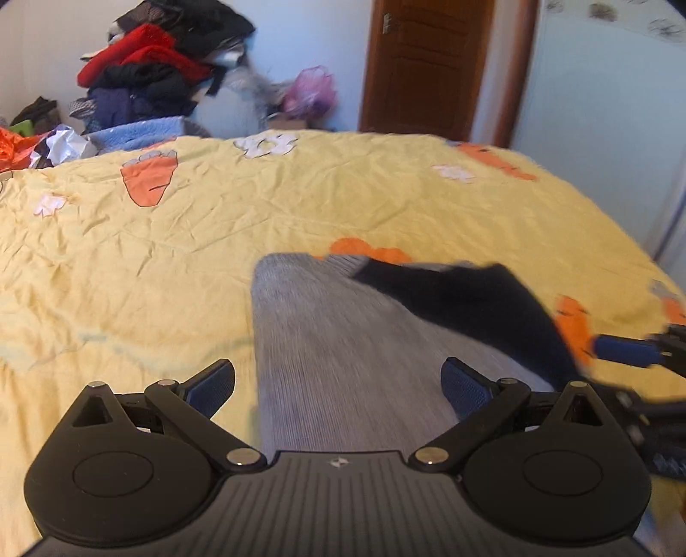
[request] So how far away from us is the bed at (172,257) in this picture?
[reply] About 0.264 metres from the camera.
